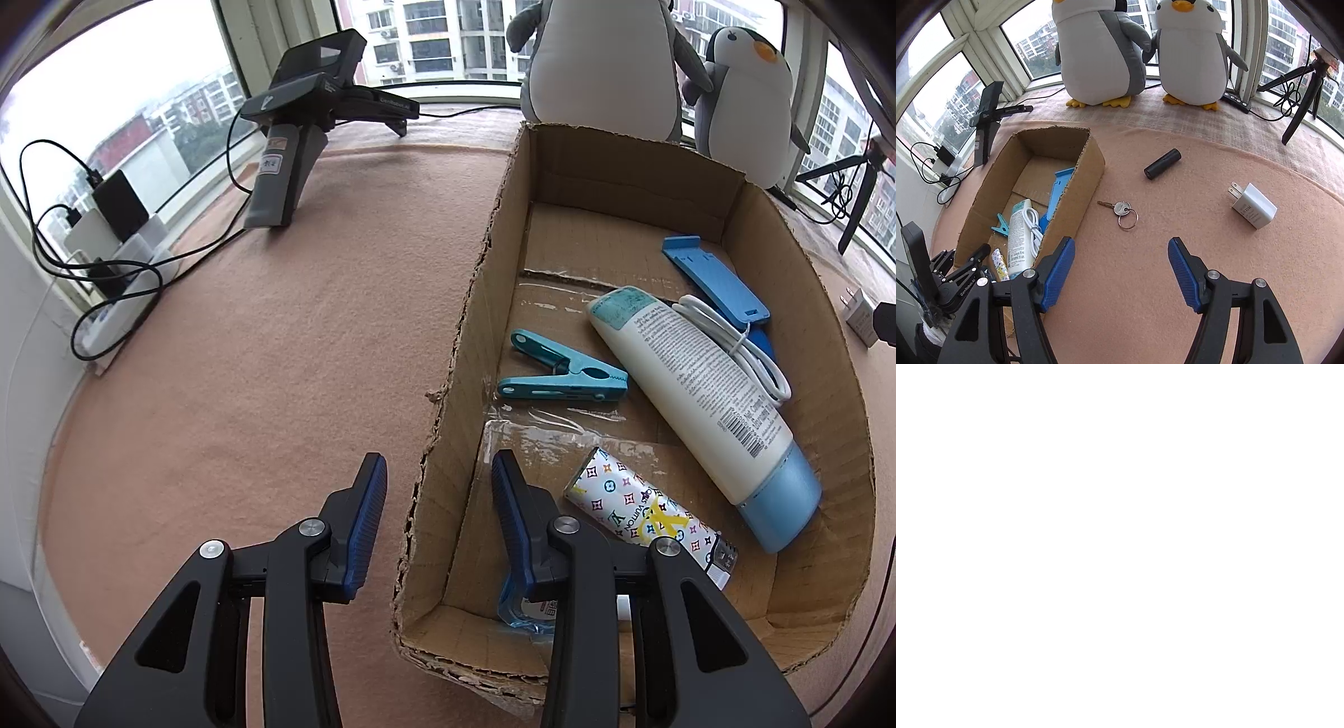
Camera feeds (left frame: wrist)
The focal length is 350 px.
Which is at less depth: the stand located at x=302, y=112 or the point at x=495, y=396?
The point at x=495, y=396 is the nearer one.
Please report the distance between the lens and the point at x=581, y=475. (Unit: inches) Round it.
It's about 4 inches away.
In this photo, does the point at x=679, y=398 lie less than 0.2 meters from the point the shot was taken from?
Yes
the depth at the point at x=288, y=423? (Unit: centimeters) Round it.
I'd estimate 16 centimeters.
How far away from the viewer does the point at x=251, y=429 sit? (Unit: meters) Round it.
Roughly 0.16 meters from the viewpoint.
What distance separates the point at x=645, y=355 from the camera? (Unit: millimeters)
That's 130 millimeters.
